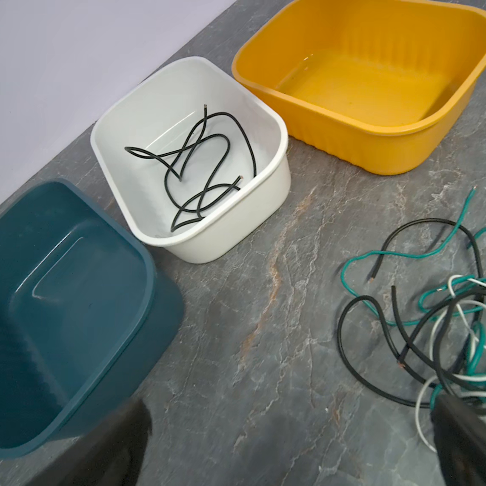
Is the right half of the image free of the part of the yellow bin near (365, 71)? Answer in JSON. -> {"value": "no"}
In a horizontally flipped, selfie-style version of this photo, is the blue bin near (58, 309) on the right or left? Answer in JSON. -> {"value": "right"}
